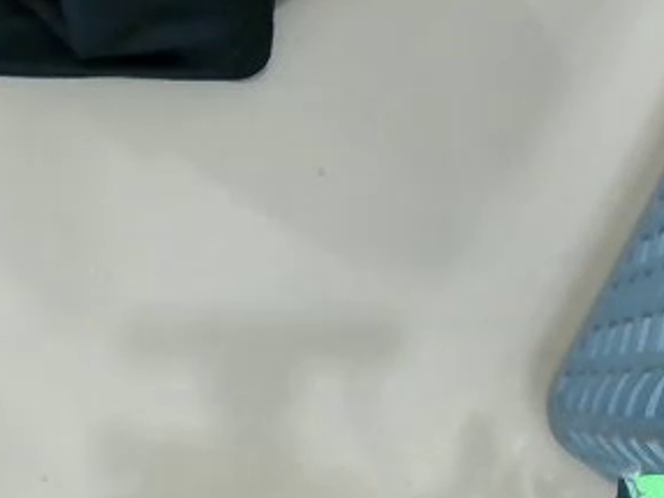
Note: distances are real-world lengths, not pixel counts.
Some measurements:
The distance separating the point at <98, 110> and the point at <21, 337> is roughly 7.3 cm.
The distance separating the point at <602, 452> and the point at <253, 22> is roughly 16.0 cm.
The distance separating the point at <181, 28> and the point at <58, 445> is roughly 12.7 cm.
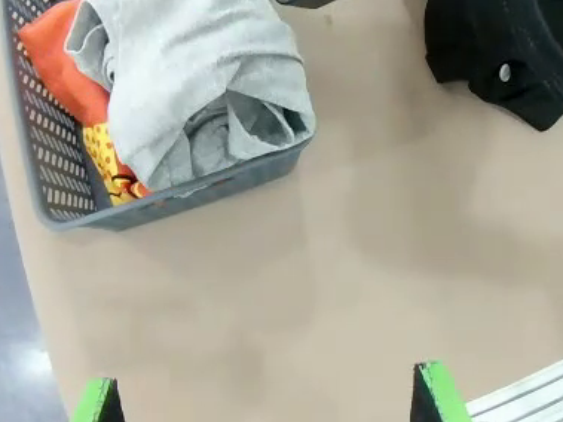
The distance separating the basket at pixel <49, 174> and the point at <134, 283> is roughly 14.3 cm.
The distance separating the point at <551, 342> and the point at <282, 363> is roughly 27.5 cm.
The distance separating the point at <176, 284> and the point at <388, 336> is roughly 20.9 cm.
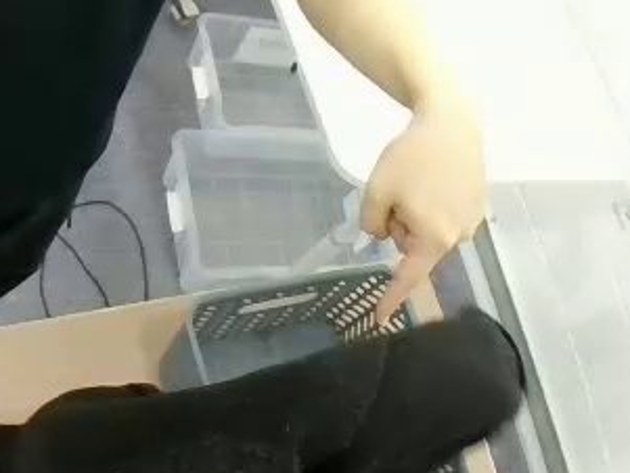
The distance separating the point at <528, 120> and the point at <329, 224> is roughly 84.2 cm.
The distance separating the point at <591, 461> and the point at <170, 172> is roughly 132.8 cm.
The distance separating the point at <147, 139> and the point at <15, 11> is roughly 134.6 cm.
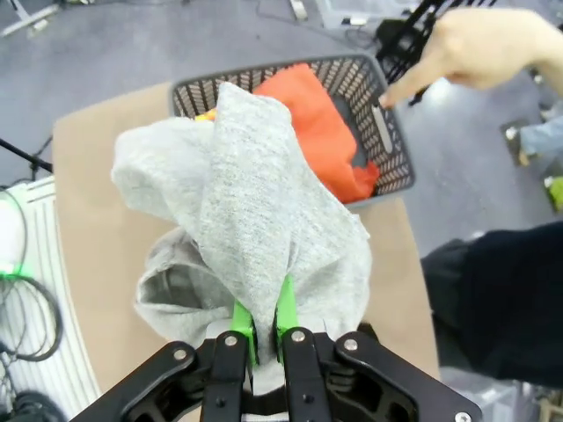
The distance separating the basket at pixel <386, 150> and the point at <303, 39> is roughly 141.4 cm.
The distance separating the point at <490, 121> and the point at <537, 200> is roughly 61.7 cm.
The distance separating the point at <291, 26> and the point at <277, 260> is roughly 181.5 cm.
